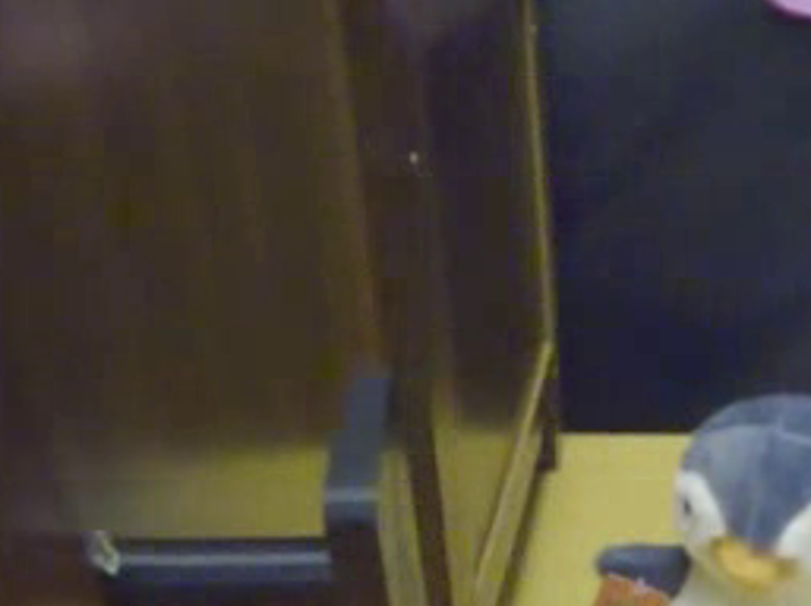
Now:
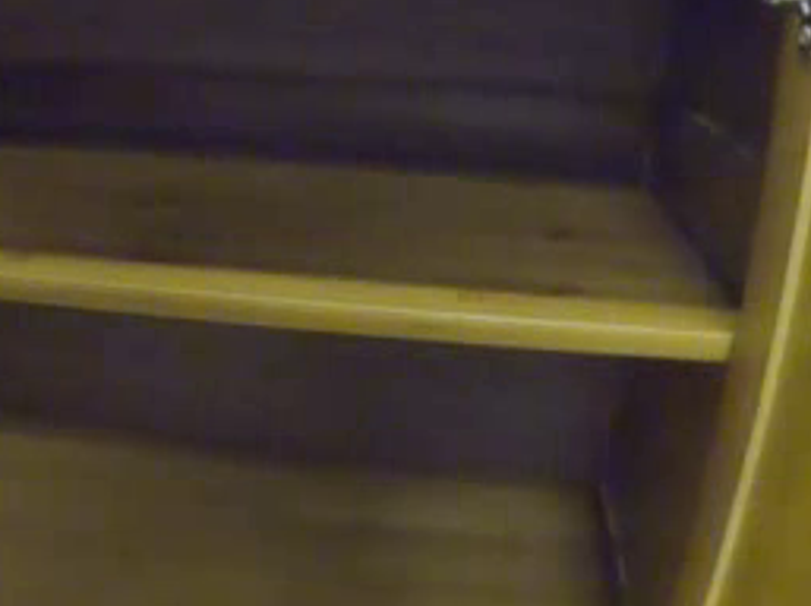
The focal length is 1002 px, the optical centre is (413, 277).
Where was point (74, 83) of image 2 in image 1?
out of view
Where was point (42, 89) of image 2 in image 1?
out of view
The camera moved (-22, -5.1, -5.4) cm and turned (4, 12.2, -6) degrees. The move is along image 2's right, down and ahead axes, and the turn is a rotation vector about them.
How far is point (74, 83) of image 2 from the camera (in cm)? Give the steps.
Same point in image 1: out of view, so can't triangulate
Depth by eye ≈ 68.0 cm
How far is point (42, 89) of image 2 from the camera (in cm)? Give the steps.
Same point in image 1: out of view, so can't triangulate
Depth by eye ≈ 68.1 cm
